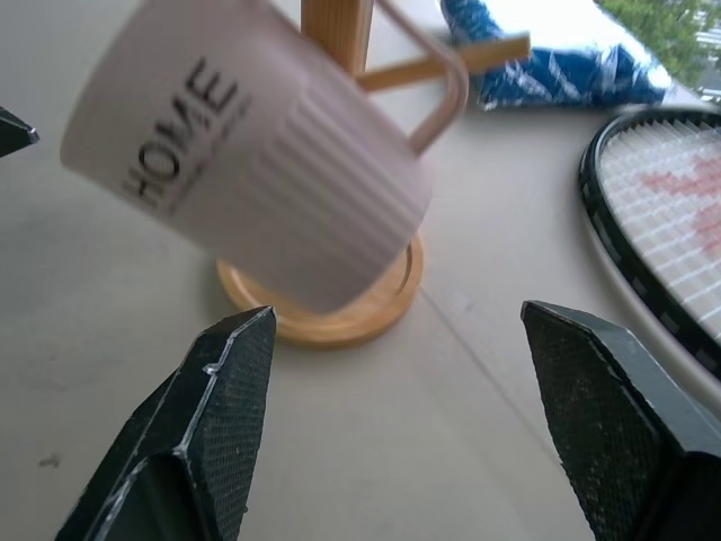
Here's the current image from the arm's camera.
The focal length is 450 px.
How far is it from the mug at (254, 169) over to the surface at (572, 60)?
about 0.309 m
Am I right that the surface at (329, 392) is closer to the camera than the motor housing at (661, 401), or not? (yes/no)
not visible
